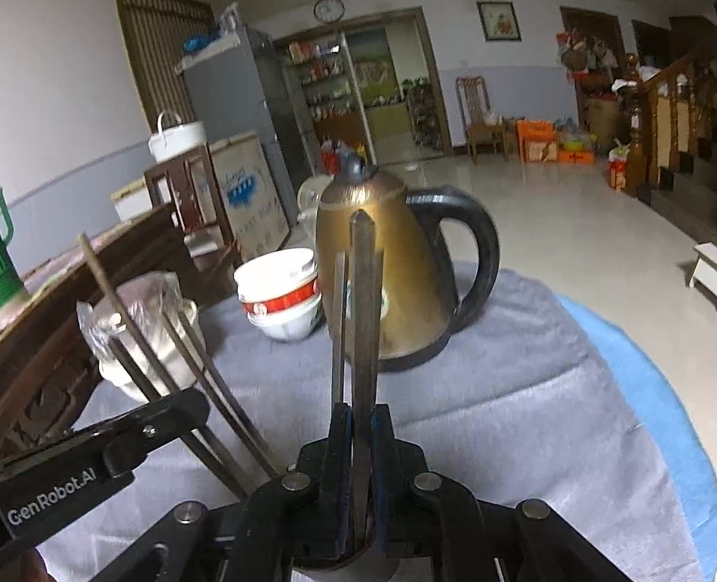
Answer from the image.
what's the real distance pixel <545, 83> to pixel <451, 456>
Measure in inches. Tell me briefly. Roughly 188.3 in.
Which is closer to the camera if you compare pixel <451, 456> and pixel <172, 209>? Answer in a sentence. It's pixel <451, 456>.
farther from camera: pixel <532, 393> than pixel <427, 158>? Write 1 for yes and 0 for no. 0
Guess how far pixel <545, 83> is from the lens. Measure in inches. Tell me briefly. Estimated at 134.2 in.
